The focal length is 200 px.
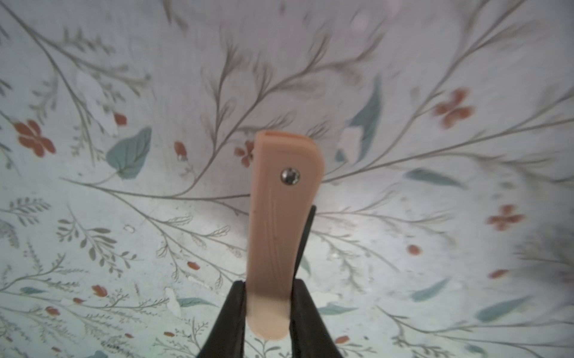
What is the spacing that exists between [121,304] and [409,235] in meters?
0.20

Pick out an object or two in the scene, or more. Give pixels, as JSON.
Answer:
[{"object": "pink knife", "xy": [284, 211]}]

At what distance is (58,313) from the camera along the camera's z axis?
164 millimetres

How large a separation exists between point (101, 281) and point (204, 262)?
0.271 ft

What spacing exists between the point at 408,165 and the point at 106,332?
246mm

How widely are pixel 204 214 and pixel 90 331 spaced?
0.17 meters

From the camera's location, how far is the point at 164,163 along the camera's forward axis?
0.327 ft

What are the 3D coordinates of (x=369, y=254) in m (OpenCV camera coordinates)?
(0.053, 0.039, 0.109)

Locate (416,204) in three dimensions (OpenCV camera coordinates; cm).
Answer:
(6.8, 1.2, 9.5)

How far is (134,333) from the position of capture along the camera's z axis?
0.16 metres

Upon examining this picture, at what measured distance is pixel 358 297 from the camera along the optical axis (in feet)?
0.40

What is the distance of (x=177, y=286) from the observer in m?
0.13

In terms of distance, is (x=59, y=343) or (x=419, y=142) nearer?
(x=419, y=142)

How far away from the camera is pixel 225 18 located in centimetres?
7.4

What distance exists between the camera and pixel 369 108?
81 millimetres

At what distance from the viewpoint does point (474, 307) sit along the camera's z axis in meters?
0.12

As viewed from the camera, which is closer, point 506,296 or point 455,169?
point 455,169

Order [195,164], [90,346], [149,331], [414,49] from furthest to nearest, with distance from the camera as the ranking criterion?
[90,346] > [149,331] > [195,164] > [414,49]
